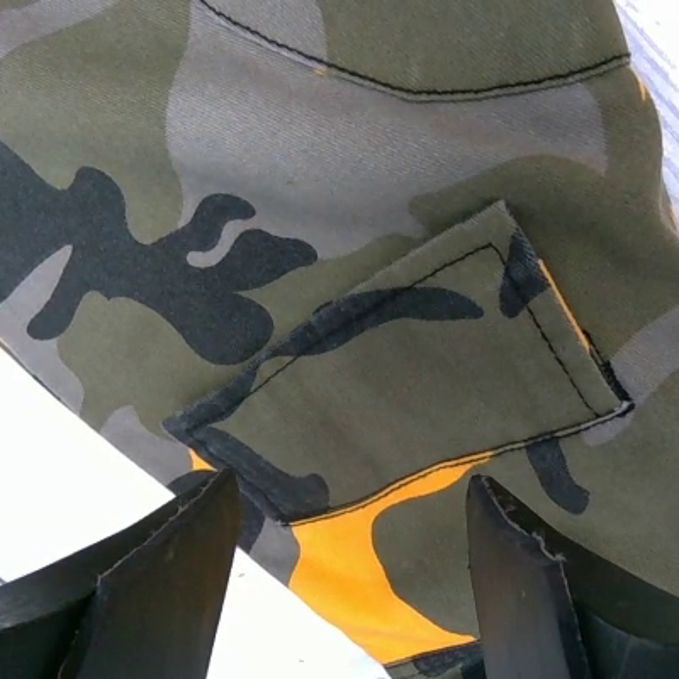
Operator: Give the distance from the end effector fingertips to the pocket at pixel (430, 382). I need it in m. Format: JSON
Robot: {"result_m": 0.039}
